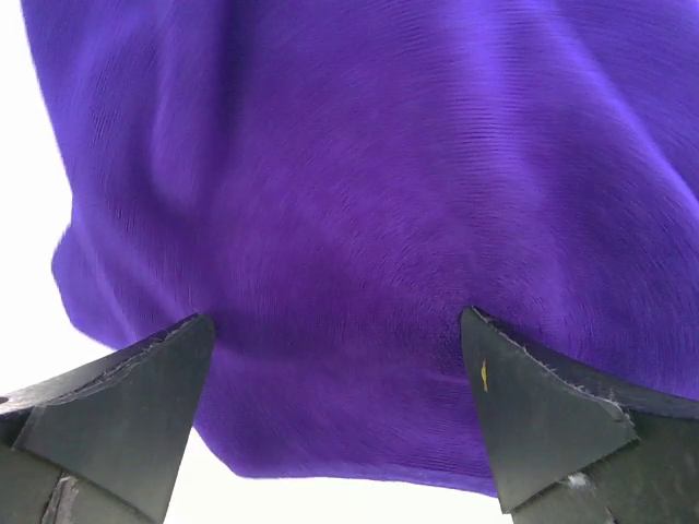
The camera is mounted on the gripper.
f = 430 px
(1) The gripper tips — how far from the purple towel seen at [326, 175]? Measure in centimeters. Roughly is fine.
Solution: 5 centimetres
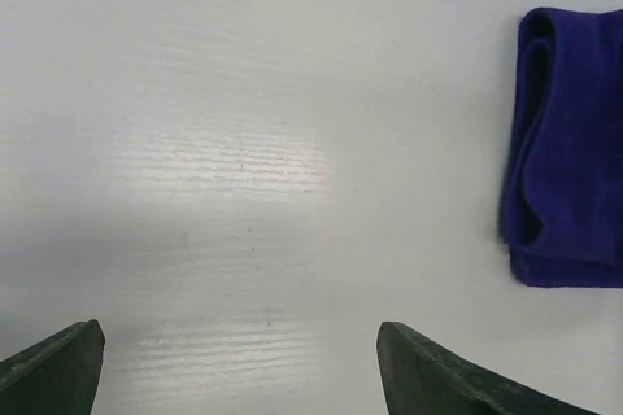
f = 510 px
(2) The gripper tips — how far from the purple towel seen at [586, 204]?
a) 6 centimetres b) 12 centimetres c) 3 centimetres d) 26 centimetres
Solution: d)
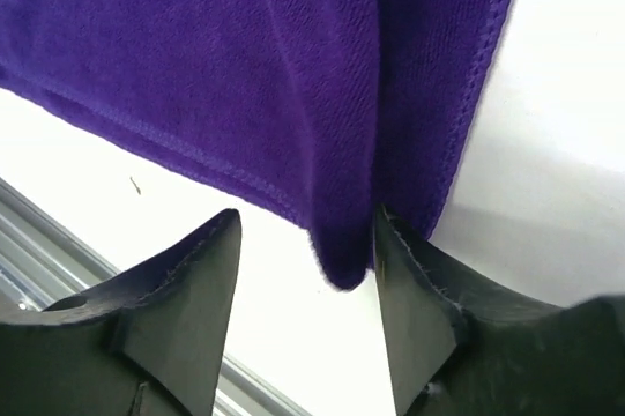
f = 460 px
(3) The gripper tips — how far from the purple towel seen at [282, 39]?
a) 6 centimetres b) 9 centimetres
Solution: a)
